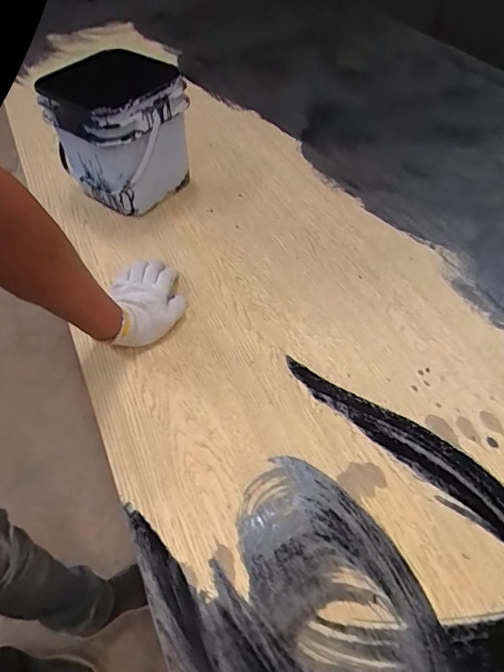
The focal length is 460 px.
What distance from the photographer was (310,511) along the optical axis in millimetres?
519

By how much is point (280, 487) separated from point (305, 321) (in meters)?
0.26

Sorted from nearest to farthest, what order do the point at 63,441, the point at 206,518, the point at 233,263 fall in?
1. the point at 206,518
2. the point at 233,263
3. the point at 63,441

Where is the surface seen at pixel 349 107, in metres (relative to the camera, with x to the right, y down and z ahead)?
(0.226, -0.531, 1.060)

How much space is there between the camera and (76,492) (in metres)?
1.15

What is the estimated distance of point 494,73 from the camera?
111.2 centimetres

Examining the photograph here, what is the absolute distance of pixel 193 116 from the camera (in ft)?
3.42

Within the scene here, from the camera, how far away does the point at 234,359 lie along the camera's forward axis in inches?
25.50

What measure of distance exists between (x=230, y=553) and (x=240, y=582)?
31mm

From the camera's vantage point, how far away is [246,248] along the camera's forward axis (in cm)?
78.1

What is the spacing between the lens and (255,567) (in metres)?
0.48

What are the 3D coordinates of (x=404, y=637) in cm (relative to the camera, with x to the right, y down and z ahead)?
(14.8, 29.2, 44.1)

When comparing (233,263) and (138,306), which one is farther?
(233,263)

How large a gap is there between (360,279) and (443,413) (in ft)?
0.83

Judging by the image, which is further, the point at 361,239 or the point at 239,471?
the point at 361,239

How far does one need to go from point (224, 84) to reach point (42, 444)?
1.09m

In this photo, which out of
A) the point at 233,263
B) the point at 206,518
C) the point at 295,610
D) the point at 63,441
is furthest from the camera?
the point at 63,441

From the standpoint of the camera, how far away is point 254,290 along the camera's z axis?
728 mm

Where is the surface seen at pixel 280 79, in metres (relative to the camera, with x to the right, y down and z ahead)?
(0.071, -0.656, 1.162)

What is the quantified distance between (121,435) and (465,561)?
421 mm

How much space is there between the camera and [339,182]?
0.89 m

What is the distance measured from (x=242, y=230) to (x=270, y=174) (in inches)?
7.17

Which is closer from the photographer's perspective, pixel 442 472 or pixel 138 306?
pixel 442 472
